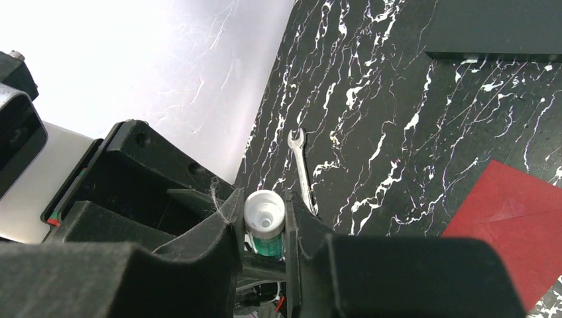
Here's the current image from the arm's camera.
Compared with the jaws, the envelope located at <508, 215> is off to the right.
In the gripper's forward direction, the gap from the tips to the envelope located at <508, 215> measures 77 mm.
